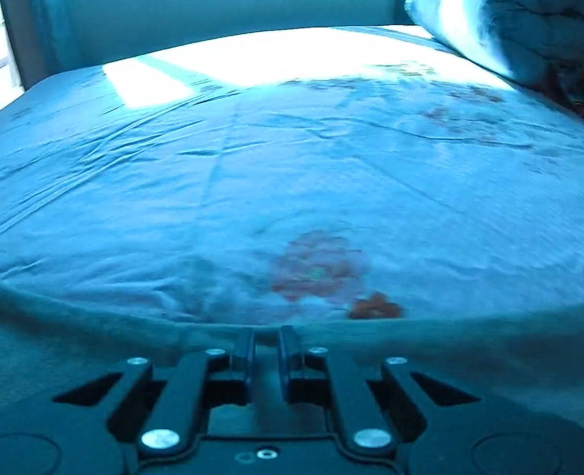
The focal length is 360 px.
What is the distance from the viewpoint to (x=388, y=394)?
0.082 m

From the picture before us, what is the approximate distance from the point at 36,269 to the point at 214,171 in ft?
0.580

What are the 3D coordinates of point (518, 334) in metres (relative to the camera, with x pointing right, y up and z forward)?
(0.117, -0.048, 0.153)

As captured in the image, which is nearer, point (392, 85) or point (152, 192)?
point (152, 192)

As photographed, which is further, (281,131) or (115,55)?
(115,55)

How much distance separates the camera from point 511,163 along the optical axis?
294 mm

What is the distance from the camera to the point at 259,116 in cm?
40.1

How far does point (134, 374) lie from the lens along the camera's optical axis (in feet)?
0.254

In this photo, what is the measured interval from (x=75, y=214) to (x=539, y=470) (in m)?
0.352

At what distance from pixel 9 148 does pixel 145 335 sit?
0.632 meters

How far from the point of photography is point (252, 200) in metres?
0.270

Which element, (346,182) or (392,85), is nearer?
(346,182)

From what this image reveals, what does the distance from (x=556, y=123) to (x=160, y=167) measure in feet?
1.654

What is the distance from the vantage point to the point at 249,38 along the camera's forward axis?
0.903 meters

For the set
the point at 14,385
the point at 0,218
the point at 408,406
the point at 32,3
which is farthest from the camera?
the point at 32,3

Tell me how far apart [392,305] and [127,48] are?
5.617ft

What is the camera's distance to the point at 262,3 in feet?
4.340

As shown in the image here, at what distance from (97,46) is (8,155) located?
1240 mm

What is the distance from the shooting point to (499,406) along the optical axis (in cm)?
6.2

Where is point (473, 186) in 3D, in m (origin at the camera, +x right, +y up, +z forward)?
(0.148, 0.043, 0.265)

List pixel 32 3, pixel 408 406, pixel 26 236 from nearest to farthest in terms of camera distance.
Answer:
pixel 408 406 → pixel 26 236 → pixel 32 3

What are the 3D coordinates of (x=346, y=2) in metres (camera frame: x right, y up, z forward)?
(0.255, 1.043, 1.335)

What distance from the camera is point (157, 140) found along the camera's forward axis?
0.389 meters
